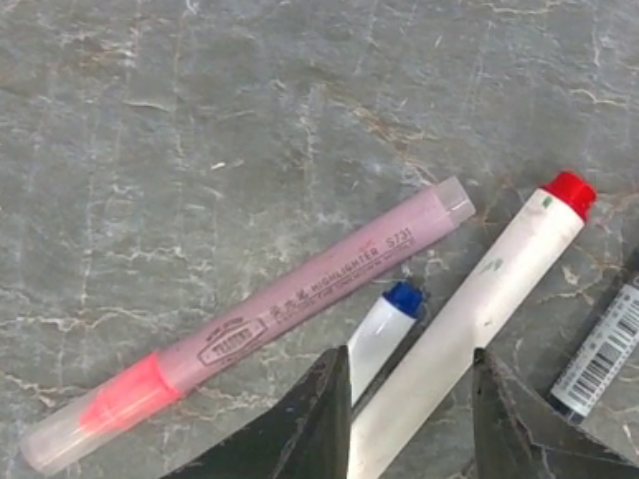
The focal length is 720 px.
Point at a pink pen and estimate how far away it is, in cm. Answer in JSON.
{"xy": [410, 228], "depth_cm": 15.7}
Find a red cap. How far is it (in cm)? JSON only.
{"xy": [565, 187], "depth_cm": 15.6}
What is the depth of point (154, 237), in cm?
17.2
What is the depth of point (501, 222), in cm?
16.6
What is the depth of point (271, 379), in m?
0.172
